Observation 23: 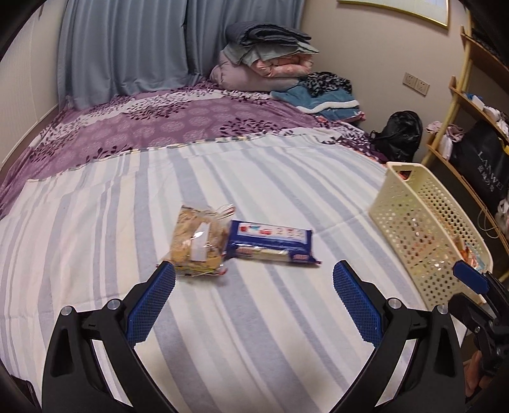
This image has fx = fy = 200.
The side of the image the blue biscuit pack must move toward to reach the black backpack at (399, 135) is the right.
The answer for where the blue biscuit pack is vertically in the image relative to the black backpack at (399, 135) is down.
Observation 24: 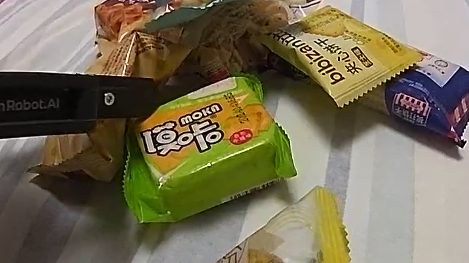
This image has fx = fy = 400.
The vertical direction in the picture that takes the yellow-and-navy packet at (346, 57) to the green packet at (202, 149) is down.
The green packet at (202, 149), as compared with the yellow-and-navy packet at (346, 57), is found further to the left in the image.
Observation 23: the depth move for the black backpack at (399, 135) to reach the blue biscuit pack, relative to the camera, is closer
